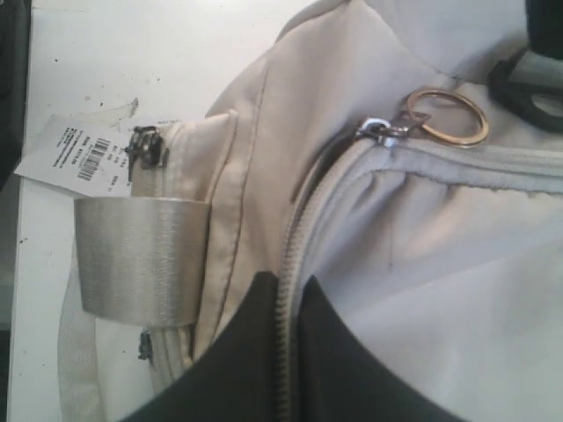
forward TCP travel left to the paper label @ 76,156 (cm):
17
the barcode label @ 89,169 forward separation from the jaw tips along the tool axis (cm):
16
sideways move to the paper label @ 76,156 (cm; count right as positive):
-13
the barcode label @ 89,169 sideways distance from gripper (cm; positive means right):
-12
